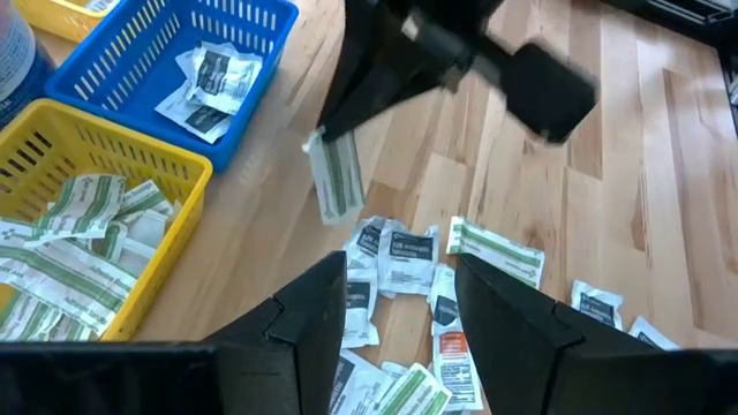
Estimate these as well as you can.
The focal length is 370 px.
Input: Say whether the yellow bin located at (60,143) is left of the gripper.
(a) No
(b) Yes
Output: (b)
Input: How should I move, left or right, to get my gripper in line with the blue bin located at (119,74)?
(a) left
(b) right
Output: (a)
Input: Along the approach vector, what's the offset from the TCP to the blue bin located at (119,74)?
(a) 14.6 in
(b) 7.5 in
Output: (b)
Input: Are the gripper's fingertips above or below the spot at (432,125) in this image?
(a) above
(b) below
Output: (b)
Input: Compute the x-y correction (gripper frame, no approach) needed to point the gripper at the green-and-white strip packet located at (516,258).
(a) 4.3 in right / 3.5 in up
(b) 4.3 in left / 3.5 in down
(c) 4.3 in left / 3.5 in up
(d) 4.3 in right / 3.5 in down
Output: (d)
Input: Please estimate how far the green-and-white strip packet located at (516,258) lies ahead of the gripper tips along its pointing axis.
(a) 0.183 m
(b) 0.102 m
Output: (a)
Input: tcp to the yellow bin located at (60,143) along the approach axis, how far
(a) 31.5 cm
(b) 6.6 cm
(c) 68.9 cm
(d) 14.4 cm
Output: (d)
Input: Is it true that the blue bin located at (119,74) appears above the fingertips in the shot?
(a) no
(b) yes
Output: (b)
